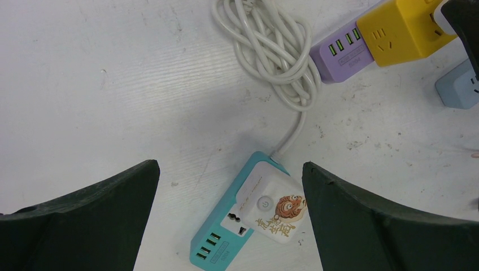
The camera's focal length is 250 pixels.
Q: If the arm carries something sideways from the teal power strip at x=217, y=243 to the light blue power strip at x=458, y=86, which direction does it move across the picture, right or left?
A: right
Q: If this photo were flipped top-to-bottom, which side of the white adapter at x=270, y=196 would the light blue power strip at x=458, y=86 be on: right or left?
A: right
